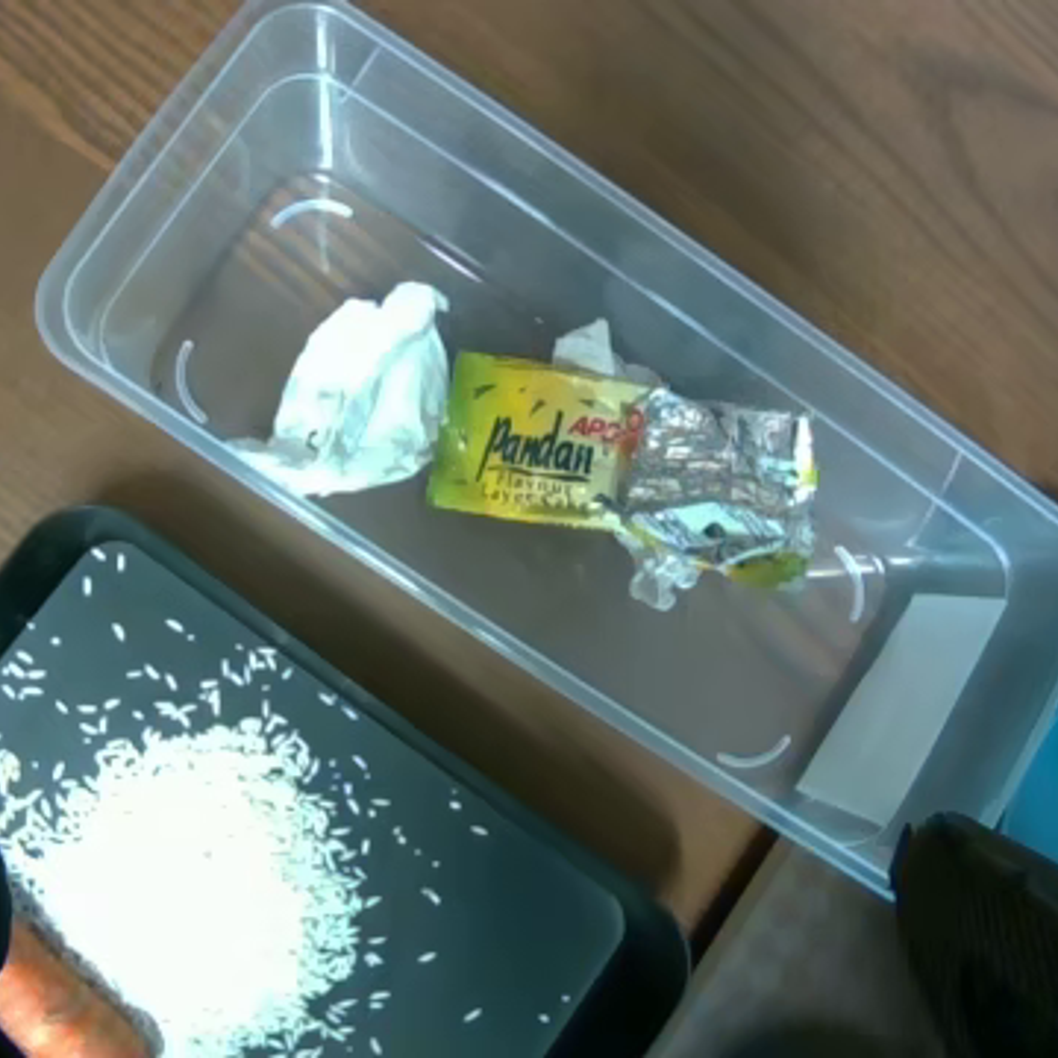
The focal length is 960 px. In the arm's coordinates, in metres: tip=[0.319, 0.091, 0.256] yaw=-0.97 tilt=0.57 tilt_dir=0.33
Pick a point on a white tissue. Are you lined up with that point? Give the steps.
White tissue: at (362, 398)
Where the gripper would land: (321, 683)
Offset right in the picture ≈ 0.011 m
Offset up in the picture ≈ 0.099 m
Picture right, in the arm's axes = (cos(yaw), sin(yaw)) = (cos(-0.97), sin(-0.97)) = (0.565, -0.825)
Picture up, in the arm's axes = (-sin(yaw), cos(yaw)) = (0.825, 0.565)
Move = offset right × picture right + offset up × picture up = 0.011 × (0.565, -0.825) + 0.099 × (0.825, 0.565) = (0.088, 0.047) m
Goal = tip + move = (0.319, 0.091) + (0.088, 0.047) = (0.407, 0.138) m
Length of the move = √(0.088² + 0.047²) = 0.100 m
Lined up (within 0.02 m)? 0.100 ≥ 0.02, so no
